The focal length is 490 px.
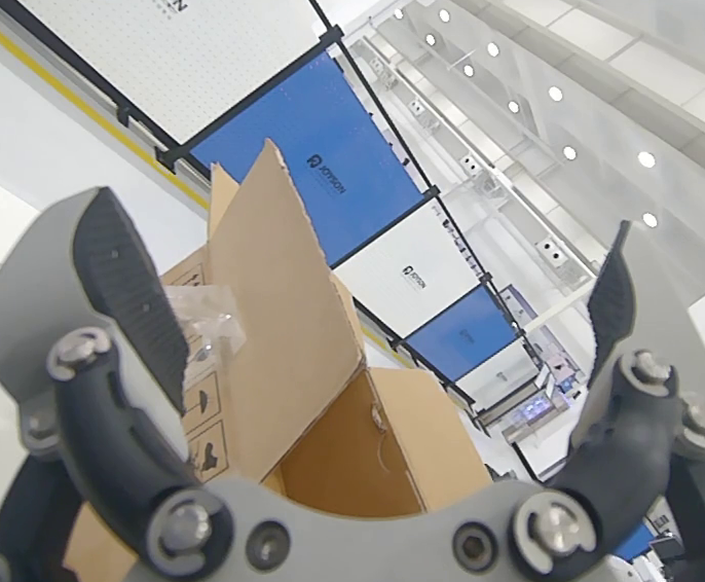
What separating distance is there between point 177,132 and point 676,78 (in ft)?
20.126

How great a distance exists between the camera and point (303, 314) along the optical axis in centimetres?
30.9

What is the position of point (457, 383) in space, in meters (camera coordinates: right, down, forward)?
(1.157, 0.986, 5.570)

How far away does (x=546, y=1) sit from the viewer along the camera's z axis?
21.698ft

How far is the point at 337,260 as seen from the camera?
371.4 centimetres

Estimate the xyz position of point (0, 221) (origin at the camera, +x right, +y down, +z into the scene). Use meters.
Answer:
(-0.339, -0.065, 0.468)

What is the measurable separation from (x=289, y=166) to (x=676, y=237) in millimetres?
6756

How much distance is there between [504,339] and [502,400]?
4.944ft

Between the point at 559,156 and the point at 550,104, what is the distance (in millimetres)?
903

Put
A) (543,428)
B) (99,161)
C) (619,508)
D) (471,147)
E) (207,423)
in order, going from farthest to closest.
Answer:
(471,147)
(543,428)
(99,161)
(207,423)
(619,508)

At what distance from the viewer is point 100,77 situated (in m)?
2.155

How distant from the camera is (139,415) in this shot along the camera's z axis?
0.085 meters

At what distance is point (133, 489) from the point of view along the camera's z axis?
7.6 cm

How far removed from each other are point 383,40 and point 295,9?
6.987 metres

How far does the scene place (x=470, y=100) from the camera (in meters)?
8.157

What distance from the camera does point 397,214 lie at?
357.6 centimetres

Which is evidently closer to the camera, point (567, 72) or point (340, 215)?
point (340, 215)

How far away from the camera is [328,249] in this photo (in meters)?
3.590

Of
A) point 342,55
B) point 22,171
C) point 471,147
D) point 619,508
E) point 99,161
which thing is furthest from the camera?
point 471,147

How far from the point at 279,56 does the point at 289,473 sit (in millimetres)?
2270

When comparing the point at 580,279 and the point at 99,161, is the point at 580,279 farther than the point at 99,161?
Yes

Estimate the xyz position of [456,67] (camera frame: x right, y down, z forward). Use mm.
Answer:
(1875, -3978, 8211)
